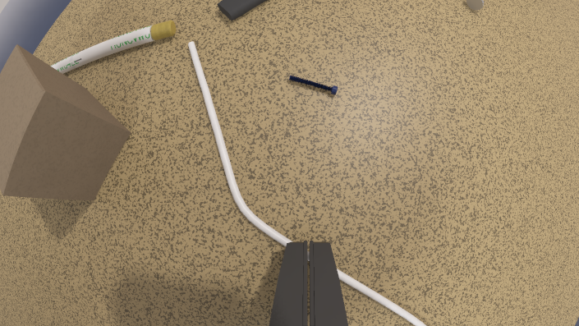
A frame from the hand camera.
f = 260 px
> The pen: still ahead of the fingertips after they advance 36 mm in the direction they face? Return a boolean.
true
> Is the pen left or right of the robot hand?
left
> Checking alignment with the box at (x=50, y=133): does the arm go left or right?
left
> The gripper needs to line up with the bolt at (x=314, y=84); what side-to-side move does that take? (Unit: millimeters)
right 3
